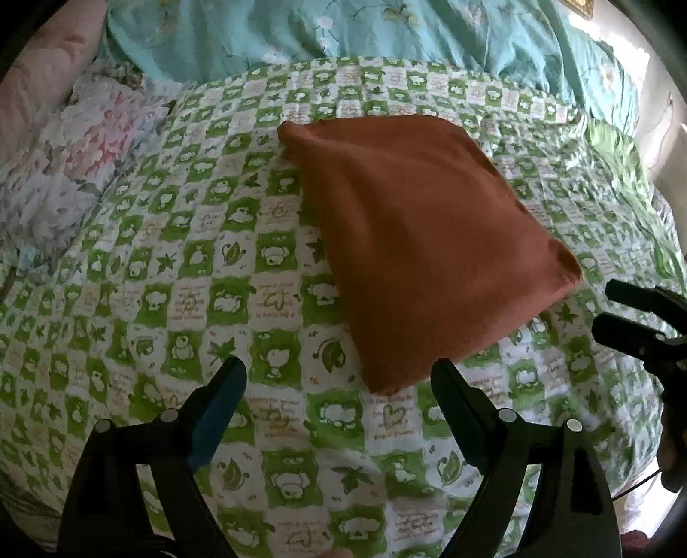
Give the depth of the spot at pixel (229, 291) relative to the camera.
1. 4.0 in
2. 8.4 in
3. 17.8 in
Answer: 2. 8.4 in
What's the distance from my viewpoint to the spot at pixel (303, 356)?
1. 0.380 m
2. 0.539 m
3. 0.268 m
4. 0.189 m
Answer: 4. 0.189 m
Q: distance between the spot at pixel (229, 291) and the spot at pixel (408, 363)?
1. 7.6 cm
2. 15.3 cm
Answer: 2. 15.3 cm
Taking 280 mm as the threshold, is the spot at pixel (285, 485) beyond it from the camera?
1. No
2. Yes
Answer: 1. No
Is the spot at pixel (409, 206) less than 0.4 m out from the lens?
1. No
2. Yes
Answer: 2. Yes
